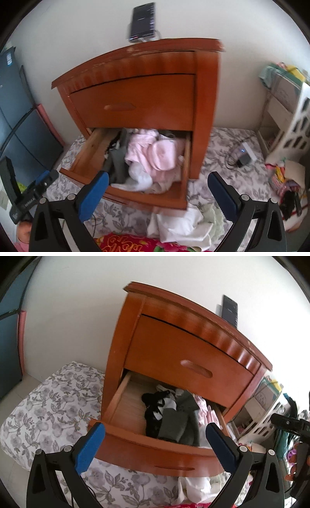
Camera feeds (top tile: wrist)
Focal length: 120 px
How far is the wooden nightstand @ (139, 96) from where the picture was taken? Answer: 0.264 m
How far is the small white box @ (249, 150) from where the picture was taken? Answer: 0.456 m
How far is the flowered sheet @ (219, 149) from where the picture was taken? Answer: 0.554 m
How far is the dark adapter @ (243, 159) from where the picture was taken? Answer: 0.444 m
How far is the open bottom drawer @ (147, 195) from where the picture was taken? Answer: 0.203 m
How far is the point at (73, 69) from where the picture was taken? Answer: 0.205 m
